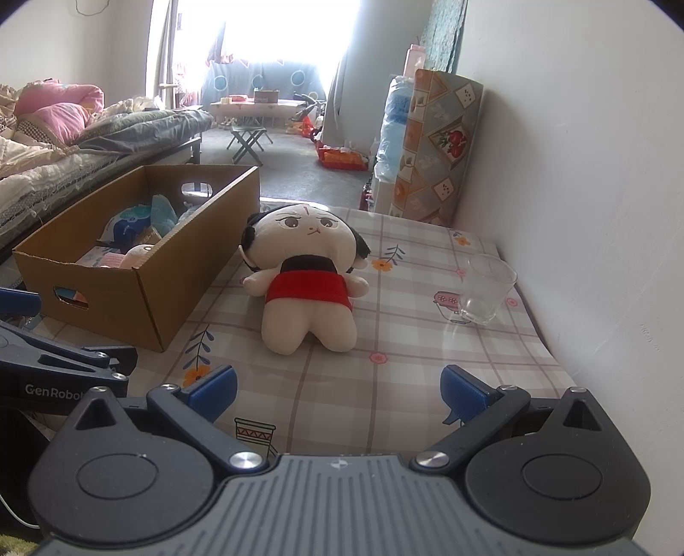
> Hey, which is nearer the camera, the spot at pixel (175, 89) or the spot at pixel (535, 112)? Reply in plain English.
The spot at pixel (535, 112) is closer.
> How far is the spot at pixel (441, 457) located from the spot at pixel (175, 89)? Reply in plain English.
~366.1 centimeters
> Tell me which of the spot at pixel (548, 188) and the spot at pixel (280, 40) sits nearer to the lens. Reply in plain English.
The spot at pixel (548, 188) is closer to the camera.
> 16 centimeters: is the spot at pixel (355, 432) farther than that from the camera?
yes
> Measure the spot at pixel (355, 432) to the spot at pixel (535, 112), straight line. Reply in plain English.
Estimated: 64.2 centimeters.
